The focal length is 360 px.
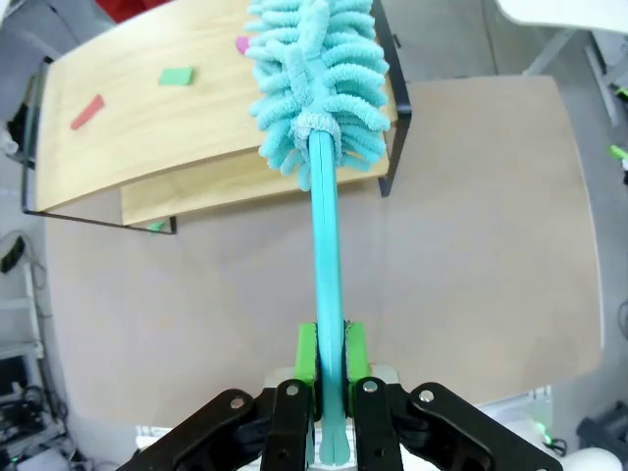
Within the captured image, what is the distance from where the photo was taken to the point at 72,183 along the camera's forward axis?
0.993 ft

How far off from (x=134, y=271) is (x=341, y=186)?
0.442 metres

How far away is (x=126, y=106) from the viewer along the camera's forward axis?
298 millimetres

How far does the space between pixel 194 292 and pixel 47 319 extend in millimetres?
1821

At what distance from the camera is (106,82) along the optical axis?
30.5cm

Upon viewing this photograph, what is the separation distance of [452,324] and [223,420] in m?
0.549

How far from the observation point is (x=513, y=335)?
0.555 metres

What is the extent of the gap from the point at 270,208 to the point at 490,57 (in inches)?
57.10

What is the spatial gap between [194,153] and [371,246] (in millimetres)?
377

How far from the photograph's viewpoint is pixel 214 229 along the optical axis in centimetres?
63.5

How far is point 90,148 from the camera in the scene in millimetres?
302

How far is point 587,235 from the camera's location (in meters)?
0.543

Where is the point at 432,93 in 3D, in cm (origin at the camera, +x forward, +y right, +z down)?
(59.8, 20.7, -27.4)

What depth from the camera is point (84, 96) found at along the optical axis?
30.8cm

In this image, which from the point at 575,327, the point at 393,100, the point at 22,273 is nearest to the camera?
the point at 393,100

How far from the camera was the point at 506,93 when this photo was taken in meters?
0.578

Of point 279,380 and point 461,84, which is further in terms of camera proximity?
point 461,84

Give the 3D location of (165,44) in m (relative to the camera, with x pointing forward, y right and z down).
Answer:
(0.298, -0.156, -0.199)

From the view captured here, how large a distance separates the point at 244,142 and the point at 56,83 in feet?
0.937

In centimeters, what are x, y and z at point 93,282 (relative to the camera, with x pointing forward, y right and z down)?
(66.8, -49.5, 8.8)

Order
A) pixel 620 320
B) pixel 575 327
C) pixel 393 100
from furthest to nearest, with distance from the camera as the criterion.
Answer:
pixel 620 320
pixel 575 327
pixel 393 100

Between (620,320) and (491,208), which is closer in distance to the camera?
(491,208)
